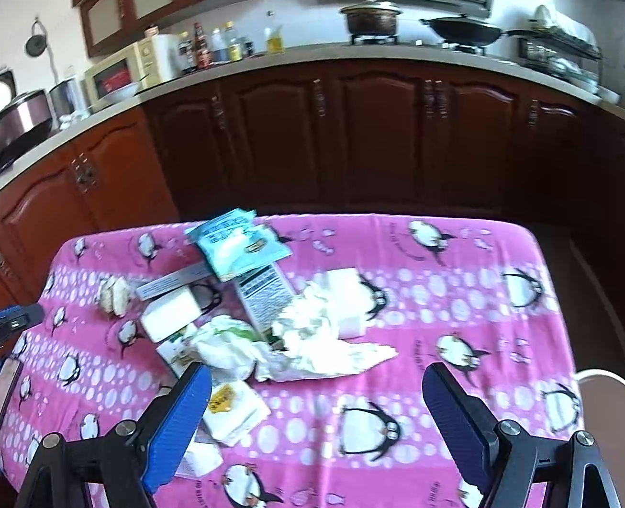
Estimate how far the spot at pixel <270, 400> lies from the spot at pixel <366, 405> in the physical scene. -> 8.6 cm.
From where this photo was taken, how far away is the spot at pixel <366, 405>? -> 22.5 cm.
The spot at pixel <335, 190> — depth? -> 123.2 cm.
